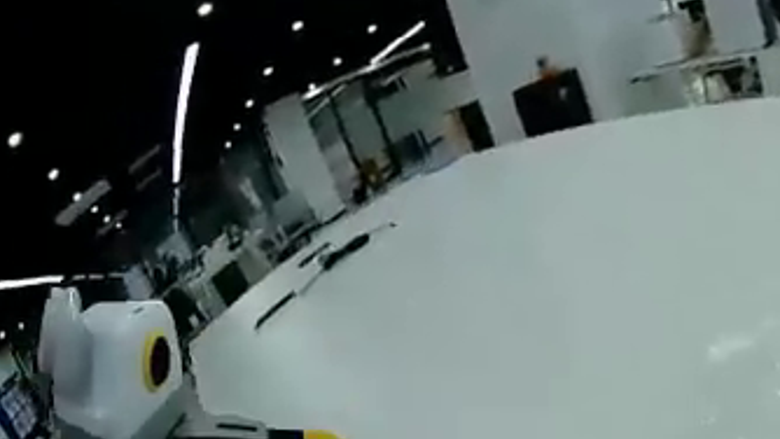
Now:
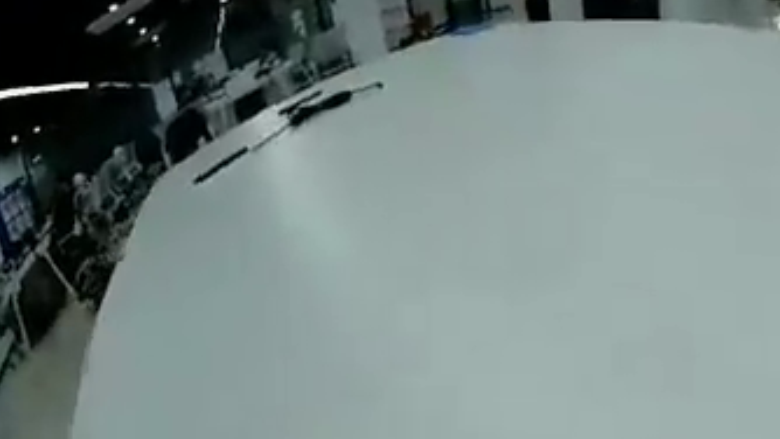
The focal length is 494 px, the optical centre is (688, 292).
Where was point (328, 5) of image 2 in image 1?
[276, 170]
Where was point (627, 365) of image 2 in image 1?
[651, 308]
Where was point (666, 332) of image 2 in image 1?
[666, 292]
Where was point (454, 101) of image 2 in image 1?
[469, 221]
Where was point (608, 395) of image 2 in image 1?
[646, 321]
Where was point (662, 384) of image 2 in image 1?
[670, 310]
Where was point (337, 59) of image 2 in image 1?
[300, 221]
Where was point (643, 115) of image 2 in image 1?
[614, 197]
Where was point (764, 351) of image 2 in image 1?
[716, 284]
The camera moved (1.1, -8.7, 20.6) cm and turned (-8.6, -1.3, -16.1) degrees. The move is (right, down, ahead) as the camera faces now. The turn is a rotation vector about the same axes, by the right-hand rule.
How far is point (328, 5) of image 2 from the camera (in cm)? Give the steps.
Match in image 1: (276, 170)
Lens distortion: too large to triangulate
Estimated depth ≈ 369.6 cm
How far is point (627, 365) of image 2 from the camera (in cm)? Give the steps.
Match in image 1: (651, 308)
Lens distortion: small
Corrected for the turn = (651, 308) rotated by (8.6, 1.3, 16.1) degrees = (669, 225)
Shift in y = 225 − 365 = -140 px
Pixels from centre = 225 − 292 = -67 px
Depth = (focal length × move down − pixels from centre × move ahead) ÷ shift = (494 × (-8.7) − (-67) × 20.6) ÷ (-140) = (-4297.8 − (-1380.2)) ÷ (-140) = -2917.6 ÷ (-140) = 20.8 cm
